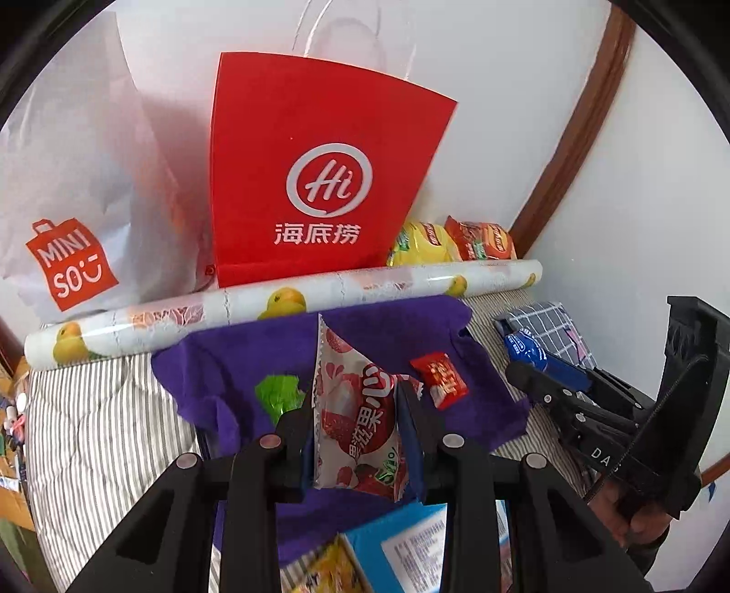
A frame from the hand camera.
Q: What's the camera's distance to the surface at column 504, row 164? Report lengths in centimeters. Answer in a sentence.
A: Relative to the camera, the surface at column 504, row 164 sits at a depth of 46.9 centimeters.
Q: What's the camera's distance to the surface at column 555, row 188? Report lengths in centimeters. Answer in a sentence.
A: Relative to the camera, the surface at column 555, row 188 sits at a depth of 51.2 centimeters.
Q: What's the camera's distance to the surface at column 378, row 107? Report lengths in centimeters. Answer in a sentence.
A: Relative to the camera, the surface at column 378, row 107 sits at a depth of 19.5 centimeters.
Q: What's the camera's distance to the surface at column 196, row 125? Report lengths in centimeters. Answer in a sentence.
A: Relative to the camera, the surface at column 196, row 125 sits at a depth of 22.9 centimeters.
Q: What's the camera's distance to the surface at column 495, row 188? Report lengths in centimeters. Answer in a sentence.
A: Relative to the camera, the surface at column 495, row 188 sits at a depth of 51.7 centimeters.
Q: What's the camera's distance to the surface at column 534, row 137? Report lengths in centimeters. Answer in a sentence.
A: Relative to the camera, the surface at column 534, row 137 sits at a depth of 42.6 centimeters.
